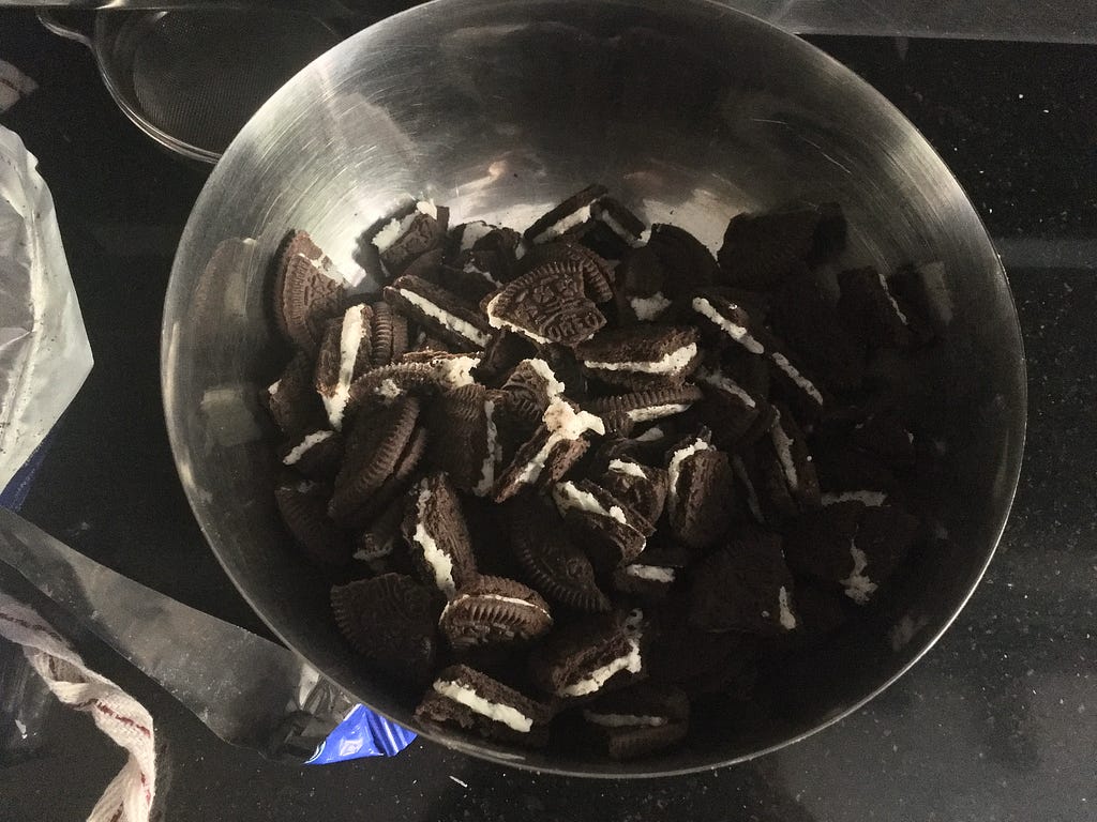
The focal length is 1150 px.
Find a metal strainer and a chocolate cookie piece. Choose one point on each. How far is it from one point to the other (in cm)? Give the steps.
Metal strainer: pixel (197, 66), depth ≈ 47.2 cm
Chocolate cookie piece: pixel (484, 709), depth ≈ 33.8 cm
Offset across the image ≈ 26.0 cm
Depth offset = 47.2 − 33.8 = 13.4 cm
Distance = √(offset across the image² + depth offset²) = √(26.0² + 13.4²) = 29.2 cm
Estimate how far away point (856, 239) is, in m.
0.410
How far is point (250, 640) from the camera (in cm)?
39.1
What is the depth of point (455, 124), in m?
0.421
